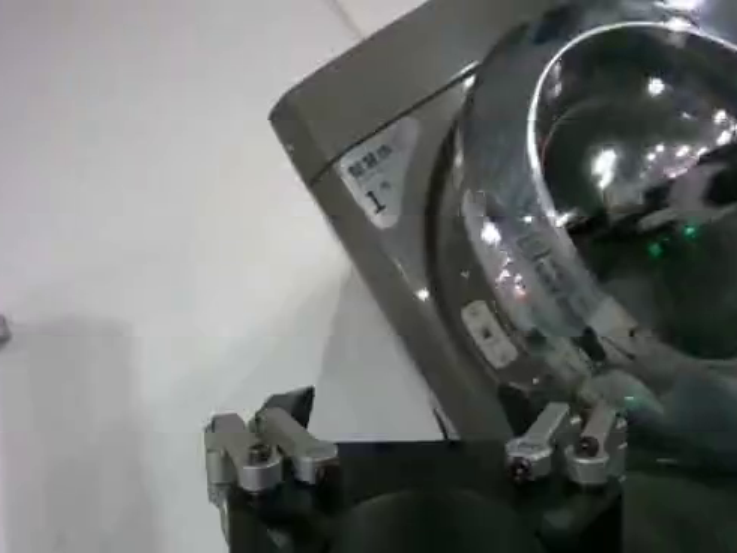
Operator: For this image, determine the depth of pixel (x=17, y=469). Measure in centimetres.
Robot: 135.5
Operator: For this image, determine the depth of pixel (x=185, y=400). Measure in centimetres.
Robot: 135.8
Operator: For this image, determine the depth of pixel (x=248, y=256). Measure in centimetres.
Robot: 145.0
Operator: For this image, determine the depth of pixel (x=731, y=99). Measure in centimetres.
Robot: 61.4
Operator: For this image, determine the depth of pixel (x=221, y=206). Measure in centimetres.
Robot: 150.1
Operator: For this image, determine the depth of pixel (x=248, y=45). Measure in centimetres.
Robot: 164.7
